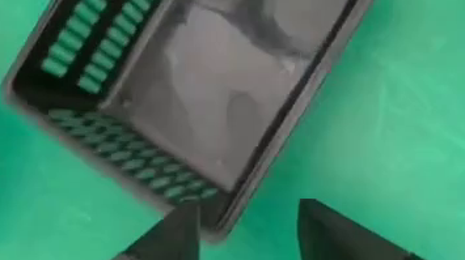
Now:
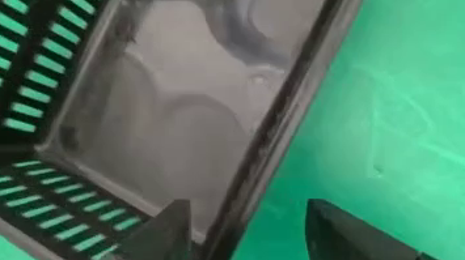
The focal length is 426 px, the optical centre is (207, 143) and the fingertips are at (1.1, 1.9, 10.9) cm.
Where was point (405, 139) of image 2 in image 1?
[406, 117]
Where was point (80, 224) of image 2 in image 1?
[139, 161]
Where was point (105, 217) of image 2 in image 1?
[155, 161]
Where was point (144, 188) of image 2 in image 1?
[182, 145]
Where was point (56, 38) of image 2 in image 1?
[125, 16]
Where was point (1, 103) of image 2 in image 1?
[78, 65]
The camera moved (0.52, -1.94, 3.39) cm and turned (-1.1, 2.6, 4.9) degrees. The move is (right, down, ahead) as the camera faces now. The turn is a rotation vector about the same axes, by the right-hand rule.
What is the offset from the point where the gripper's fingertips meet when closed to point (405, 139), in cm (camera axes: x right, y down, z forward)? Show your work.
Match in image 1: (406, 117)
Lens distortion: small
Without the rotation = (406, 117) rotated by (1.1, -2.6, -4.9) degrees = (380, 94)
Disparity in y = 94 - 139 = -45 px
Pixels from centre = 94 - 143 = -49 px
Depth = (focal length * move down - pixels from centre * move ahead) / disparity = (426 * (-1.94) - (-49) * 3.39) / (-45) = (-826.44 - (-166.11)) / (-45) = -660.33 / (-45) = 14.7 cm
Right of the camera = (x - centre x) * depth / focal length = (405 - 207) * 14.7 / 426 = 6.8 cm
Down from the camera = (y - centre y) * depth / focal length = (139 - 143) * 14.7 / 426 = -0.1 cm
From the fingertips = (right, down, depth) - fingertips = (6.8, -0.1, 14.7) - (1.1, 1.9, 10.9) = (5.7, -2.0, 3.8) cm
If I closed now, would that point be between the fingertips? no
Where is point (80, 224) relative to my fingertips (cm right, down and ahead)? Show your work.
Match in image 1: (139, 161)
Lens distortion: small
Without the rotation = (139, 161) rotated by (1.1, -2.6, -4.9) degrees = (121, 160)
Disparity in y = 160 - 224 = -64 px
Pixels from centre = 160 - 143 = 17 px
Depth = (focal length * move down - pixels from centre * move ahead) / disparity = (426 * (-1.94) - 17 * 3.39) / (-64) = (-826.44 - 57.63) / (-64) = -884.07 / (-64) = 13.8 cm
Right of the camera = (x - centre x) * depth / focal length = (80 - 207) * 13.8 / 426 = -4.1 cm
Down from the camera = (y - centre y) * depth / focal length = (224 - 143) * 13.8 / 426 = 2.6 cm
From the fingertips = (right, down, depth) - fingertips = (-4.1, 2.6, 13.8) - (1.1, 1.9, 10.9) = (-5.2, 0.7, 2.9) cm
If I closed now, would that point be between the fingertips? no
